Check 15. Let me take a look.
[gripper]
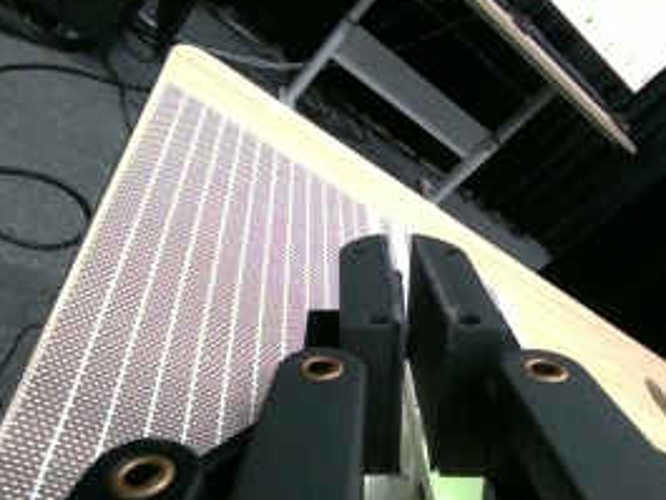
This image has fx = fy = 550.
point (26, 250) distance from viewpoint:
0.98 meters
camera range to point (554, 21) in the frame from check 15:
1.95 meters
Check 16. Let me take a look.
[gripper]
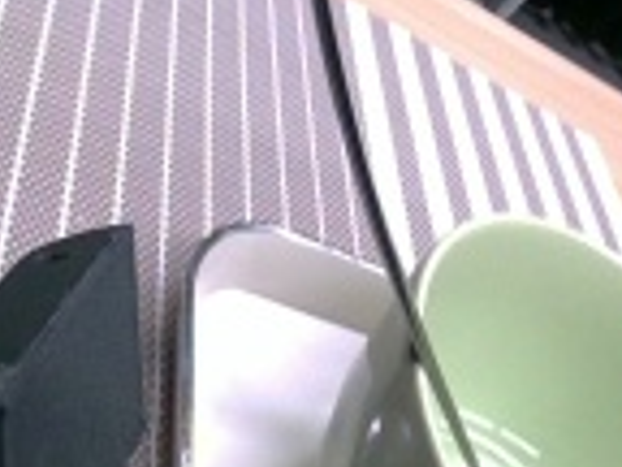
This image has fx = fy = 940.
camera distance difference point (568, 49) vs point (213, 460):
2.41 meters
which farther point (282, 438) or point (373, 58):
point (373, 58)
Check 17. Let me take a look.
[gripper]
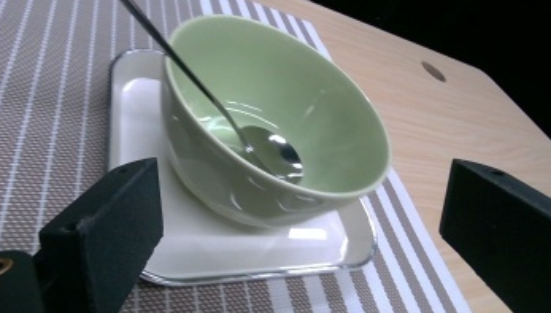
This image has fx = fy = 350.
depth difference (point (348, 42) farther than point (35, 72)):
0.26 meters
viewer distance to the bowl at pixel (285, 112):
0.23 meters
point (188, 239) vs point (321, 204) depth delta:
0.03 meters
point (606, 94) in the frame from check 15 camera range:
2.15 meters
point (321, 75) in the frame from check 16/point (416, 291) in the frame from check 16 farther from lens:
point (321, 75) in the frame from check 16
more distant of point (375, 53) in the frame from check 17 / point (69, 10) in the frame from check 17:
point (375, 53) in the frame from check 17
